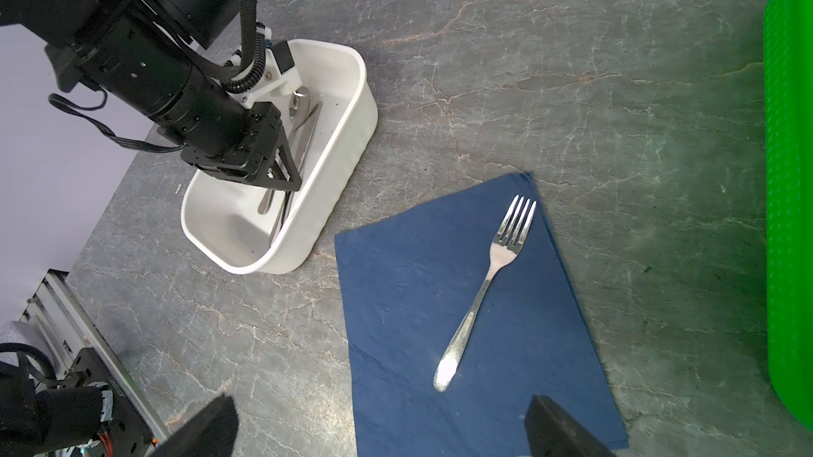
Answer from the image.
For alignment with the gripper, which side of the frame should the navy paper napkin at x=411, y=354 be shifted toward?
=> left
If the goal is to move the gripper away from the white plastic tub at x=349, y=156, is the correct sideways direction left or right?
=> right
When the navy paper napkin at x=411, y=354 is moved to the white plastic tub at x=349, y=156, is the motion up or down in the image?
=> up
